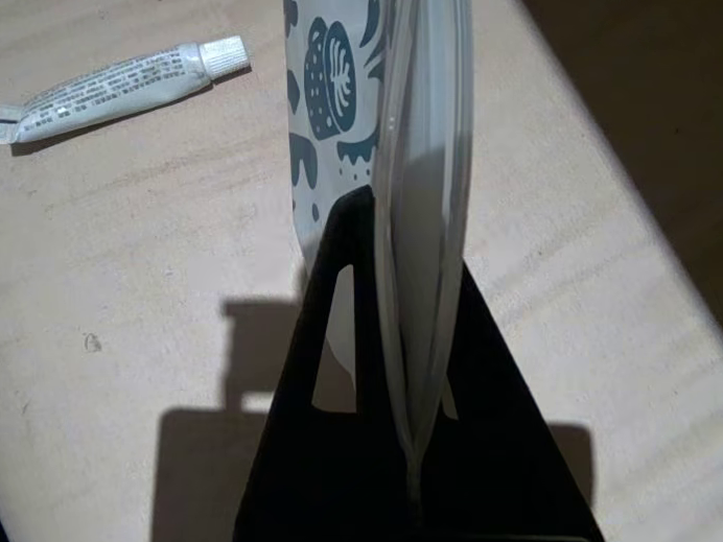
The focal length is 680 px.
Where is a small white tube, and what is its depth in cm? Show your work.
Location: (147, 81)
Endpoints: (109, 66), (123, 116)
Size in the image = √((123 − 109)² + (116 − 66)²) = 52 px
Physical size ≈ 1.4 cm
Distance = focal length × physical size ÷ size in the image = 680 × 1.4 ÷ 52 = 18.3 cm
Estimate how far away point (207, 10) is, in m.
0.201
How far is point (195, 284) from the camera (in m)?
0.189
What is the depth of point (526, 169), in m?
0.192
